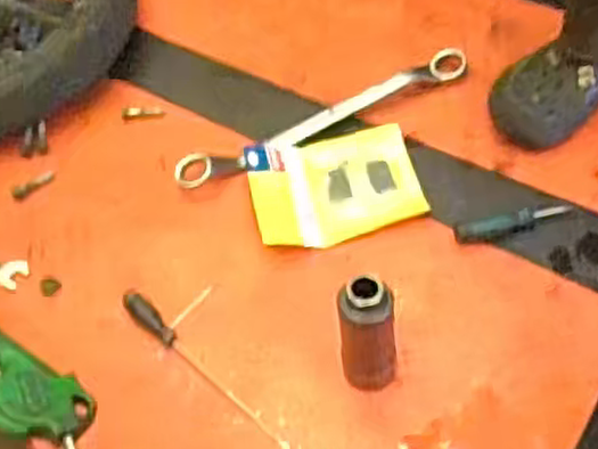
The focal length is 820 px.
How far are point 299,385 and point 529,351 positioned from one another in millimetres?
237

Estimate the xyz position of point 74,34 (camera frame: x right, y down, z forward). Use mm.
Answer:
(-318, -269, 1168)

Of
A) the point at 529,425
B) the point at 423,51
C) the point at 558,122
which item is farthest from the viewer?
the point at 423,51

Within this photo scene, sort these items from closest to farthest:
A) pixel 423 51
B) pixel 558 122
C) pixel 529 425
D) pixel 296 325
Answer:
pixel 529 425
pixel 296 325
pixel 558 122
pixel 423 51

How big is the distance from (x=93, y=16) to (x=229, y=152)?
32.1cm

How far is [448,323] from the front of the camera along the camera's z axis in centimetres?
86.7

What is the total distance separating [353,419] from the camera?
817 mm

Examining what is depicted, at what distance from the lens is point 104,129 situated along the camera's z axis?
1085 mm

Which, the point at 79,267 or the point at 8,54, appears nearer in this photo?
the point at 79,267

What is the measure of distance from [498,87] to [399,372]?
42.1 centimetres

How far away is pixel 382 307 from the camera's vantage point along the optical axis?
2.382ft

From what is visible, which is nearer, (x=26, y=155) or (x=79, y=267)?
(x=79, y=267)

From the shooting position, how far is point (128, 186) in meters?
1.025

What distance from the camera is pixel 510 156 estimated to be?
1.015m

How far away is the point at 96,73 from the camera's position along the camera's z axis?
3.754 feet

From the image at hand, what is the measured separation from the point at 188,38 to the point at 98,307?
527mm

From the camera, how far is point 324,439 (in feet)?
2.652

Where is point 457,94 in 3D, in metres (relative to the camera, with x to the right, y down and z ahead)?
(0.209, -0.172, 1.080)

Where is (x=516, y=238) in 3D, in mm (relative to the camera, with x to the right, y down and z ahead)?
(247, 16, 931)

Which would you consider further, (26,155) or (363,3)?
(363,3)

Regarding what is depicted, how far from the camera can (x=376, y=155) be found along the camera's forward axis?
1024 mm

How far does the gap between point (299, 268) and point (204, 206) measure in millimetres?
145

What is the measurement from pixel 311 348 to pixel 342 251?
5.24 inches
